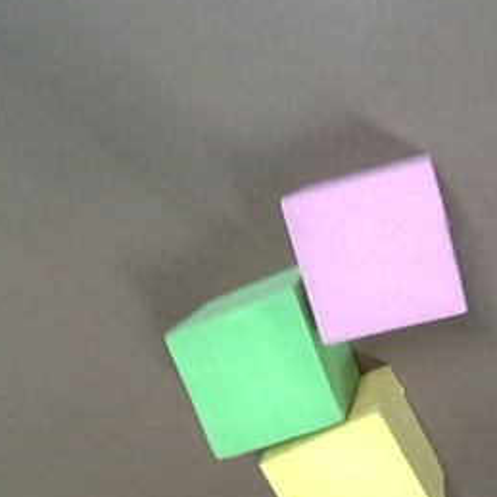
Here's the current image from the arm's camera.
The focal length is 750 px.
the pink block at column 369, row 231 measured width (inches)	2.3
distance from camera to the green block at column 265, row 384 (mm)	311
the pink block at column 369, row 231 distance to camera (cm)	28.7
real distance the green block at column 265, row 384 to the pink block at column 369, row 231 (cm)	7.8
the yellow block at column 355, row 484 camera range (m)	0.316
